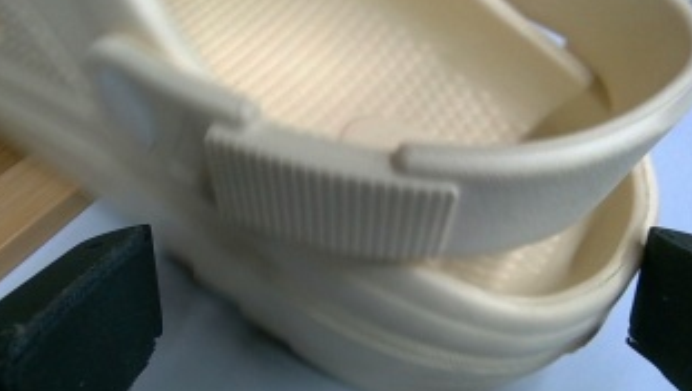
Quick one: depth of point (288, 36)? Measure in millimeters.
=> About 158 millimeters from the camera.
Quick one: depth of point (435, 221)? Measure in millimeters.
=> About 64 millimeters from the camera.
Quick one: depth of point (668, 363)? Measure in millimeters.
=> About 78 millimeters from the camera.
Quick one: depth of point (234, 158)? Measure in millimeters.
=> About 64 millimeters from the camera.
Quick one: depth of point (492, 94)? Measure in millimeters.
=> About 150 millimeters from the camera.
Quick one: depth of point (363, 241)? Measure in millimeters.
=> About 67 millimeters from the camera.
